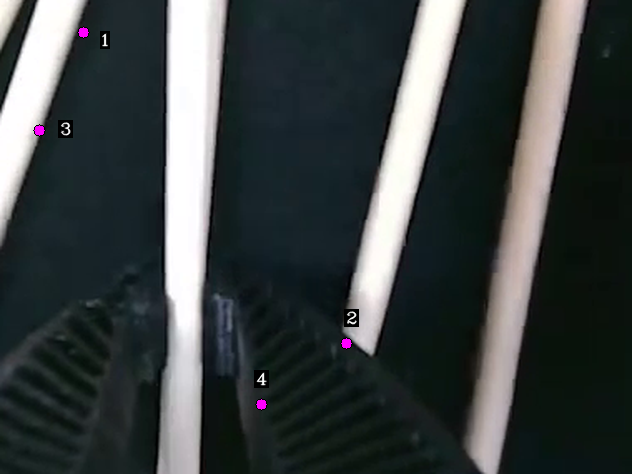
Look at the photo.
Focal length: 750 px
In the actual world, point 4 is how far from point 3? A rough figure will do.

Roughly 6 centimeters.

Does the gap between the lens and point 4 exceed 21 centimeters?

Nope.

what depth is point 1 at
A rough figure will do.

It's about 11 centimeters away.

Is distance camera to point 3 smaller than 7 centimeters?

Nope.

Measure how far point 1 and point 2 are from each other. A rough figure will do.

Roughly 6 centimeters.

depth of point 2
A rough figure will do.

Its depth is about 11 centimeters.

